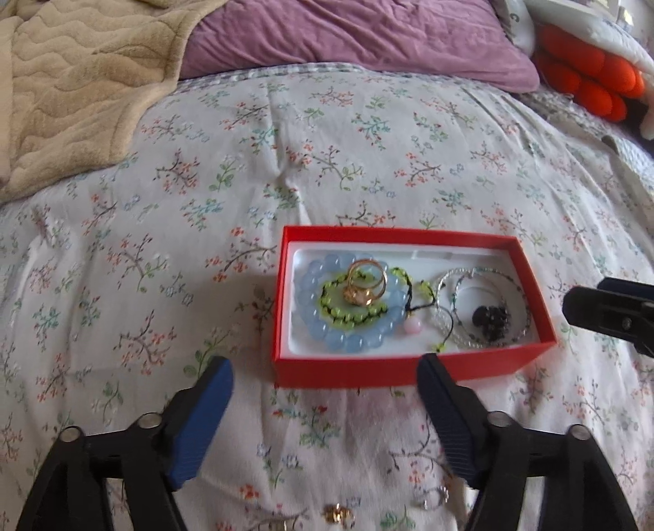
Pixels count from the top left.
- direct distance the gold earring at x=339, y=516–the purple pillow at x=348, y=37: 65.5 cm
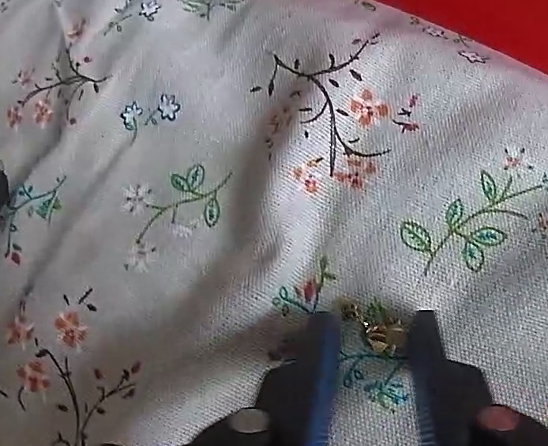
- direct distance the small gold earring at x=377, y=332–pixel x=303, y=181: 4.7 cm
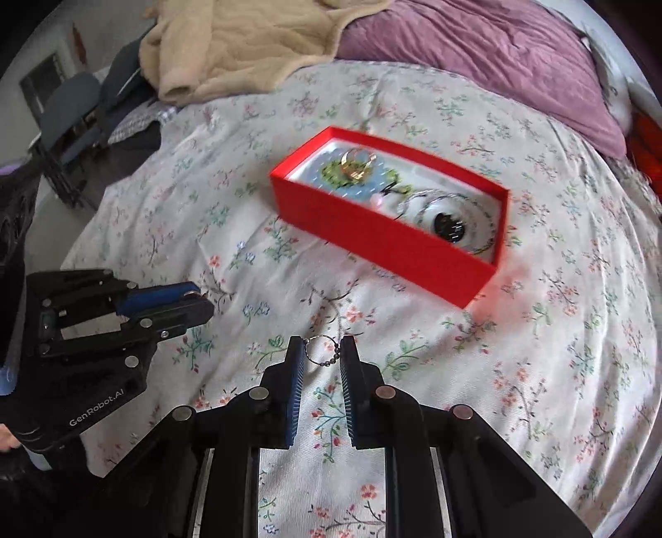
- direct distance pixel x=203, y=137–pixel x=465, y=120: 44.3 cm
